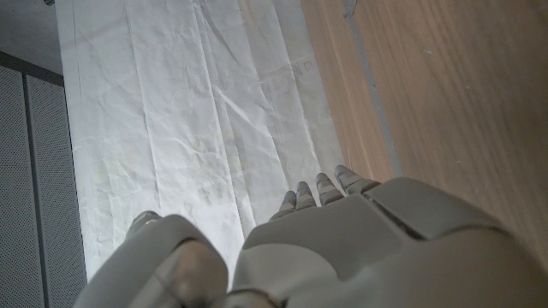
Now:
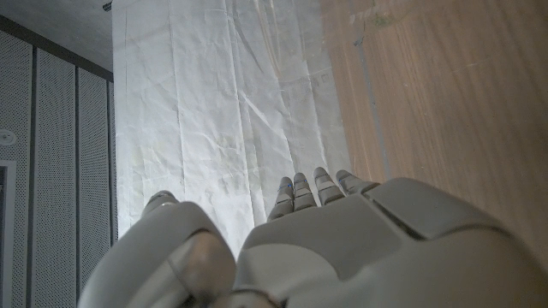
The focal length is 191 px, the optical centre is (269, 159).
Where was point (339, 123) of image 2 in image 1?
[327, 114]
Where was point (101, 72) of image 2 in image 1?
[56, 78]
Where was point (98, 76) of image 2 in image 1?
[51, 83]
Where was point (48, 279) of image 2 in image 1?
out of view
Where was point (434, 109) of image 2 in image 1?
[485, 77]
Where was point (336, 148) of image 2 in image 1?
[327, 141]
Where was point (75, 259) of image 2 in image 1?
[42, 295]
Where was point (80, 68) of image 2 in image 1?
[28, 76]
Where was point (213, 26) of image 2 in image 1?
[178, 16]
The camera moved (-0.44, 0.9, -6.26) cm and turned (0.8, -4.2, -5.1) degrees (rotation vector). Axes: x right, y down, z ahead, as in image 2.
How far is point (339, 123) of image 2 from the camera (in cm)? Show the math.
In image 1: (327, 114)
Lens distortion: small
Corrected for the turn = (327, 114) rotated by (-0.8, 4.2, 5.1) degrees = (346, 122)
Parallax in x = 346 − 339 = 7 px, too small to triangulate
Depth ≈ 57.5 cm
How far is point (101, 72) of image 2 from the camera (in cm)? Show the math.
In image 1: (56, 78)
Lens distortion: small, but non-square pixels can throw off triangulation
Depth ≈ 142.0 cm
